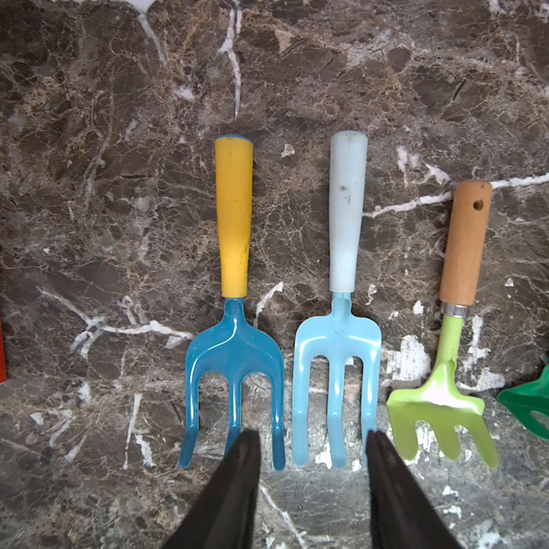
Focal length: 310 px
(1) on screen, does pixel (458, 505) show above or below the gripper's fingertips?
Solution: below
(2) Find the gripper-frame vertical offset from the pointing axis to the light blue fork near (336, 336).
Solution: 4.9 cm down
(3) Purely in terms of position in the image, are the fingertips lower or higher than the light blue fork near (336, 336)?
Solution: lower
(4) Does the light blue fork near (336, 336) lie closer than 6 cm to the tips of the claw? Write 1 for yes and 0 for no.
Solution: 0
